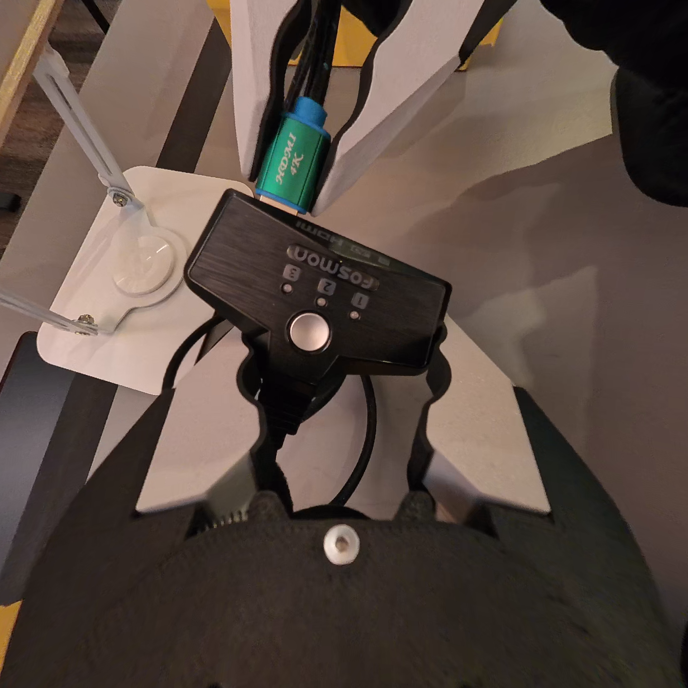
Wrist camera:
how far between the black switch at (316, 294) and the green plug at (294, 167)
Estimated: 1.7 inches.
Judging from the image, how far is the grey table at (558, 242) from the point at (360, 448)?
Around 10.0 inches.
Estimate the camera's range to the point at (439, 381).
I'd estimate 3.9 inches.
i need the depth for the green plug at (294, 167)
Roughly 3.8 inches.
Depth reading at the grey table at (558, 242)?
I'd estimate 10.3 inches.
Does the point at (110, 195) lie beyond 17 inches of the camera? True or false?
false
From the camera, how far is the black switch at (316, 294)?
I'd say 4.1 inches.
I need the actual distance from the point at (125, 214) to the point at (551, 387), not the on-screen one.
Somewhere around 17.2 inches.
